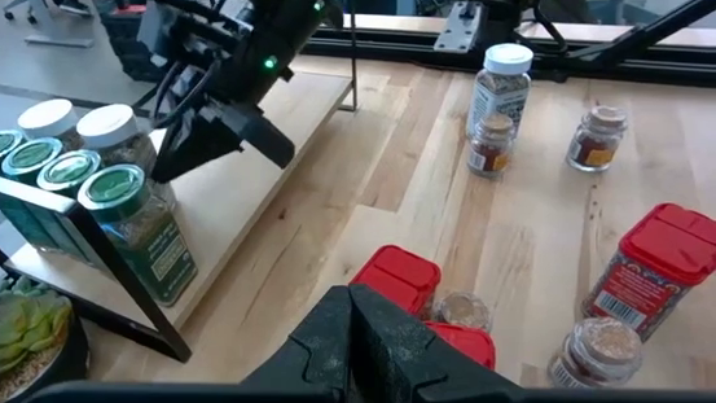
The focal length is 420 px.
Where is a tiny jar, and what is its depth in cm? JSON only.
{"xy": [600, 135], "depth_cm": 41.5}
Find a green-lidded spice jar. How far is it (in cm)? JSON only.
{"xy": [134, 214], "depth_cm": 27.5}
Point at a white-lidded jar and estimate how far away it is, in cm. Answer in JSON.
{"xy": [47, 121], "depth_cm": 33.4}
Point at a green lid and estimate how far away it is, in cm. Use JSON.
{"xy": [113, 195], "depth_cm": 26.5}
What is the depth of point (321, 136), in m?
0.55
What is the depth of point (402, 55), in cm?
66.3
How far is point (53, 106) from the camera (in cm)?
35.0
